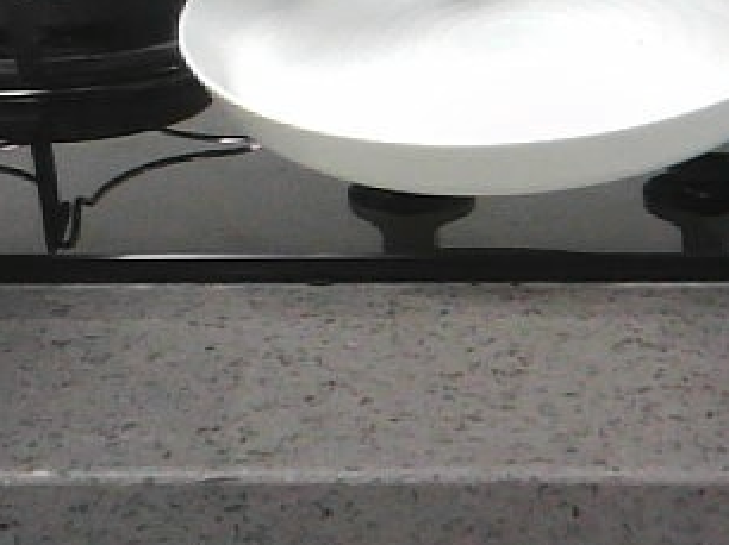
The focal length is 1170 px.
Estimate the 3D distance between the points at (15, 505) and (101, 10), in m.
0.298
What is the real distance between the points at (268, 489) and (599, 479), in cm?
6.6
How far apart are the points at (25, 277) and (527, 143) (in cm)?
15.0
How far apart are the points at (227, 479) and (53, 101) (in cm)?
27.1
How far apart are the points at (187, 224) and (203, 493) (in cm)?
26.6
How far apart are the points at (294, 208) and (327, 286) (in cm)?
18.5
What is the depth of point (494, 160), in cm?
25.9
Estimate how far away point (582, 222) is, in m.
0.857
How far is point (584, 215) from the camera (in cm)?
85.5
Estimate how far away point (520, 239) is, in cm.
86.5
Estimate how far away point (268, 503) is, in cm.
23.3
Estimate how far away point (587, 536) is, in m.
0.236
